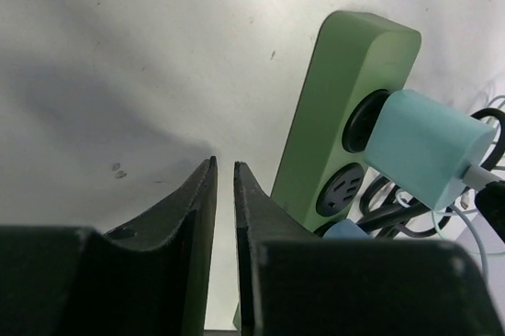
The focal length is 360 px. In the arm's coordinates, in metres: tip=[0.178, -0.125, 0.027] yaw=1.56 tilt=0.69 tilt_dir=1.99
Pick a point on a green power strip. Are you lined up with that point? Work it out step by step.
Green power strip: pixel (365, 53)
Where the gripper would land if lowered straight down: (197, 141)
Offset right in the picture ≈ 0.070 m
Offset up in the picture ≈ 0.037 m
Picture right, in the arm's axes = (cos(yaw), sin(yaw)) = (cos(1.56), sin(1.56)) = (0.011, 1.000)
Picture up, in the arm's axes = (-sin(yaw), cos(yaw)) = (-1.000, 0.011)
Move = offset right × picture right + offset up × picture up = 0.070 × (0.011, 1.000) + 0.037 × (-1.000, 0.011) = (-0.036, 0.070) m
New position = tip + move = (0.178, -0.125) + (-0.036, 0.070) = (0.142, -0.055) m
Length of the move = √((-0.036)² + 0.070²) = 0.079 m
Lined up (within 0.02 m)? 0.079 ≥ 0.02, so no
